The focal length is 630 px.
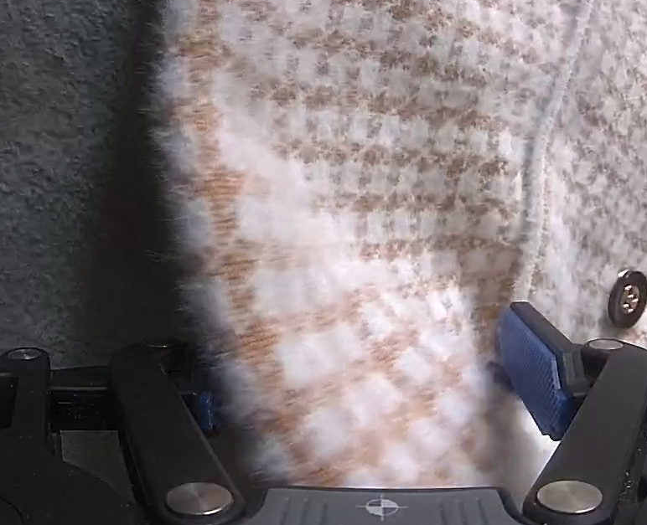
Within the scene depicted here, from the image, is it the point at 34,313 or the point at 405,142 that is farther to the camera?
the point at 405,142

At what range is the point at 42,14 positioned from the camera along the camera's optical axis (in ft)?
0.391

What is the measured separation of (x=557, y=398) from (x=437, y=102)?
0.107 m

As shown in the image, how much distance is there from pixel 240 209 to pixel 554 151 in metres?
0.127

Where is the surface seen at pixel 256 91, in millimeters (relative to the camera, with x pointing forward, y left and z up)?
(144, 16, 40)

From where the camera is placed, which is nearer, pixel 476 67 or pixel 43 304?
pixel 43 304

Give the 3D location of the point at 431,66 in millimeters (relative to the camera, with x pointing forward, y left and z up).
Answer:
(172, -31, 56)

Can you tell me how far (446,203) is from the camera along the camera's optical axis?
190 mm

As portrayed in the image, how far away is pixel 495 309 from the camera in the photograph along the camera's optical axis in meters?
0.200

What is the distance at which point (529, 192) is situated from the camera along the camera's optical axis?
20.1cm

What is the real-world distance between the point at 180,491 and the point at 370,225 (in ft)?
0.384

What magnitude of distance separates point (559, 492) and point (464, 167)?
0.444ft

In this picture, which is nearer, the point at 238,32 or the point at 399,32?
the point at 238,32

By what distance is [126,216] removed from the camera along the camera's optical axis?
0.473 ft

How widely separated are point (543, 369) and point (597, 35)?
0.157 metres

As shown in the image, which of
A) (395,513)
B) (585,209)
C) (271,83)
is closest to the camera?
(395,513)

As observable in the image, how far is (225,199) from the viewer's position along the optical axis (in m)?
0.132

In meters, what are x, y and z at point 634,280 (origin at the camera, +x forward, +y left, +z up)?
(0.257, -0.138, -0.012)

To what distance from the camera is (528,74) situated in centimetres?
19.5

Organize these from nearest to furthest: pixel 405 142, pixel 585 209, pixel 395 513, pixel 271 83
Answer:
pixel 395 513 → pixel 271 83 → pixel 405 142 → pixel 585 209

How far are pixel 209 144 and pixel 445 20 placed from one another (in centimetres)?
8.4

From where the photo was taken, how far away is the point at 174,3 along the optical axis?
0.127m

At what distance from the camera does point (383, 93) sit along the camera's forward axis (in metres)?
0.167
